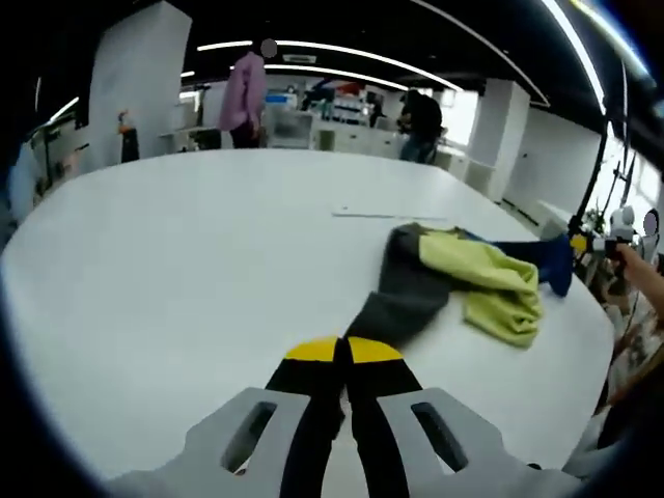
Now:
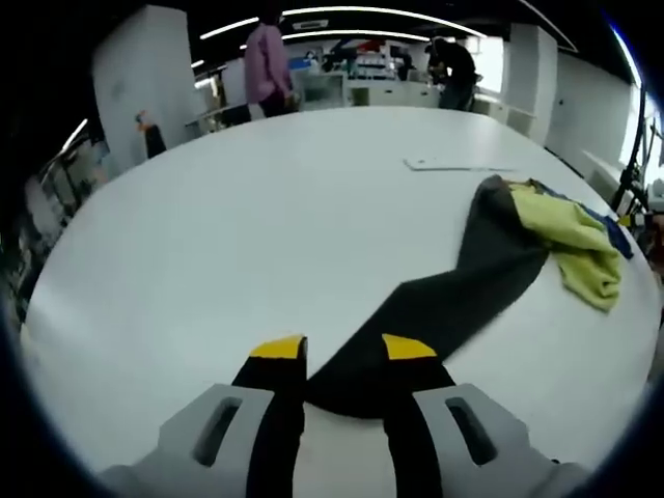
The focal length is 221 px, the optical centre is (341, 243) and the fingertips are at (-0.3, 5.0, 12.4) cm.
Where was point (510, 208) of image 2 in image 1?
[415, 250]
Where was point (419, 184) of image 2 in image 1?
[340, 229]
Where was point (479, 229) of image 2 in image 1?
[392, 270]
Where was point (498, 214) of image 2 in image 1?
[406, 256]
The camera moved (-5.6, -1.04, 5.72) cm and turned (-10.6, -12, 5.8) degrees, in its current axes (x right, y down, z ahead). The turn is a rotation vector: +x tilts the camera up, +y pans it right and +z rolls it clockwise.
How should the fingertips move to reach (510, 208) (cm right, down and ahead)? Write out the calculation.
Same point in image 1: (415, 250)
Lens distortion: too large to triangulate
Depth ≈ 22.3 cm
Right of the camera ≈ 22.1 cm
Down from the camera ≈ -4.7 cm
Offset = (right, down, depth) - fingertips = (22.1, -4.7, 22.3) - (-0.3, 5.0, 12.4) = (22.4, -9.7, 9.9) cm
Would closing now pinch that exact spot? no
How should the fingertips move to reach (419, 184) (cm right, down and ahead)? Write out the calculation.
Same point in image 1: (340, 229)
Lens distortion: too large to triangulate
Depth ≈ 31.3 cm
Right of the camera ≈ 11.9 cm
Down from the camera ≈ -9.1 cm
Offset = (right, down, depth) - fingertips = (11.9, -9.1, 31.3) - (-0.3, 5.0, 12.4) = (12.2, -14.1, 18.9) cm
Would closing now pinch that exact spot? no
